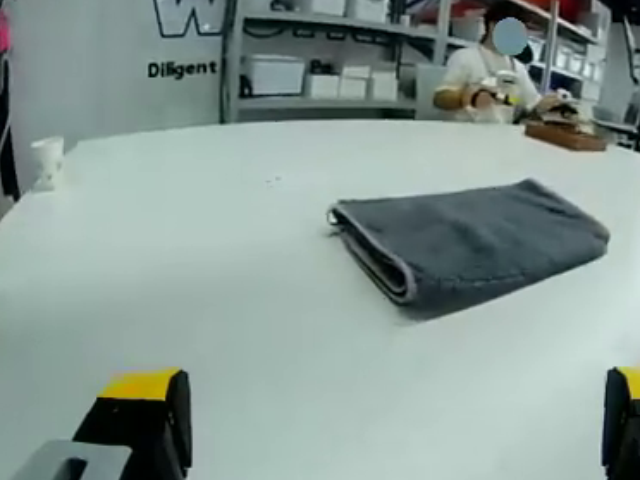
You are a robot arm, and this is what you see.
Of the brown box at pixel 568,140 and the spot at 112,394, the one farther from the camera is the brown box at pixel 568,140.
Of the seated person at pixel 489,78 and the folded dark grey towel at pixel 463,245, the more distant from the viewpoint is the seated person.
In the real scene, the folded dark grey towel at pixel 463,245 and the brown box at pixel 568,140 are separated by 1.14 m, point to point.
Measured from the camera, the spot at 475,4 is 2.85 m away.
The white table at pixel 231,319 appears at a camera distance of 0.29 m.
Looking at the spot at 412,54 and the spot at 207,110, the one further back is the spot at 412,54.
